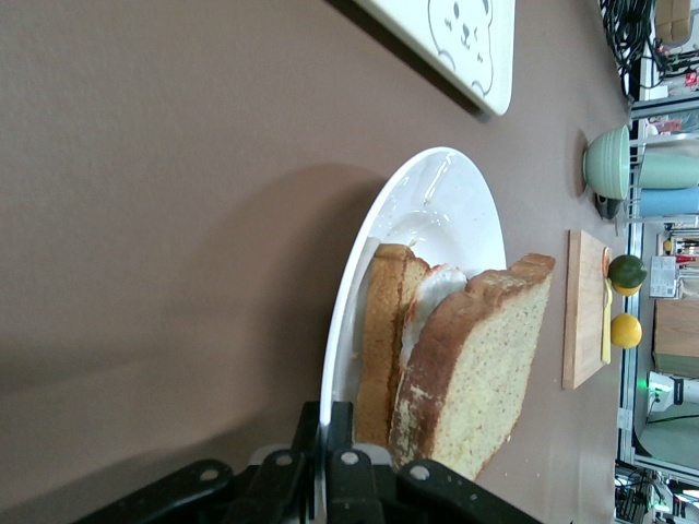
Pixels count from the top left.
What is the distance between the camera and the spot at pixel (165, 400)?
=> 14.2 centimetres.
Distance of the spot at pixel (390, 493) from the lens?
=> 10.9 centimetres.
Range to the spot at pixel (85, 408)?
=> 12.3 centimetres.
